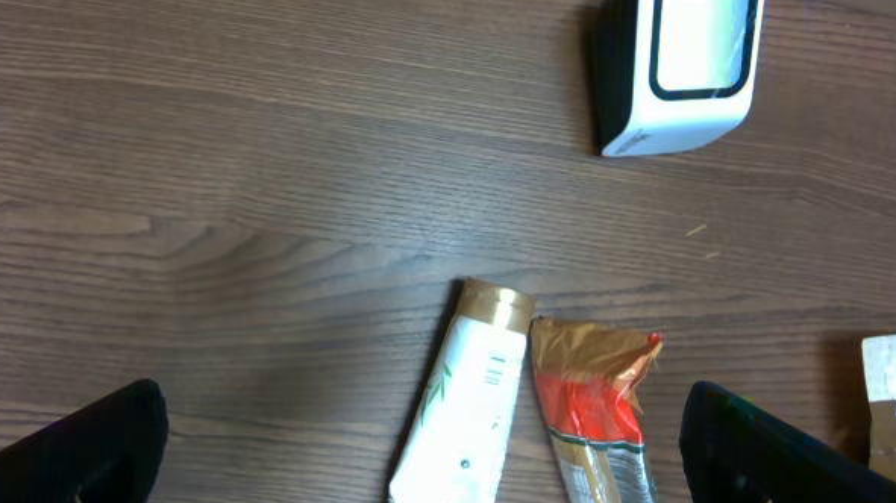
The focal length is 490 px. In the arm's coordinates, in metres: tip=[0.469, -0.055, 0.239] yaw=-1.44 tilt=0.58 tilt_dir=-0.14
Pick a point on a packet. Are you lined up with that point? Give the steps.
Packet: at (592, 356)
Going straight down, the gripper lands at: (353, 321)
Offset right in the image ≈ 0.154 m
Offset up in the image ≈ -0.022 m
Image right, in the arm's axes = (cos(yaw), sin(yaw)) = (cos(-1.44), sin(-1.44)) = (0.130, -0.991)
Image up, in the arm's axes = (-sin(yaw), cos(yaw)) = (0.991, 0.130)
Move = offset right × image right + offset up × image up = 0.154 × (0.130, -0.991) + (-0.022) × (0.991, 0.130) = (-0.002, -0.155) m
Target = tip + move = (0.469, -0.055) + (-0.002, -0.155) = (0.467, -0.210) m
Distance to move = √((-0.002)² + (-0.155)²) = 0.155 m
Lined up (within 0.02 m)? 0.155 ≥ 0.02, so no
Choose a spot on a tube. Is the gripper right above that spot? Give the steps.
Tube: at (448, 474)
Going straight down, the gripper lands at: (353, 321)
Offset right in the image ≈ 0.058 m
Offset up in the image ≈ -0.091 m
Image right, in the arm's axes = (cos(yaw), sin(yaw)) = (cos(-1.44), sin(-1.44)) = (0.130, -0.991)
Image up, in the arm's axes = (-sin(yaw), cos(yaw)) = (0.991, 0.130)
Move = offset right × image right + offset up × image up = 0.058 × (0.130, -0.991) + (-0.091) × (0.991, 0.130) = (-0.083, -0.069) m
Target = tip + move = (0.469, -0.055) + (-0.083, -0.069) = (0.386, -0.124) m
Distance to move = √((-0.083)² + (-0.069)²) = 0.108 m
Lined up (within 0.02 m)? 0.108 ≥ 0.02, so no
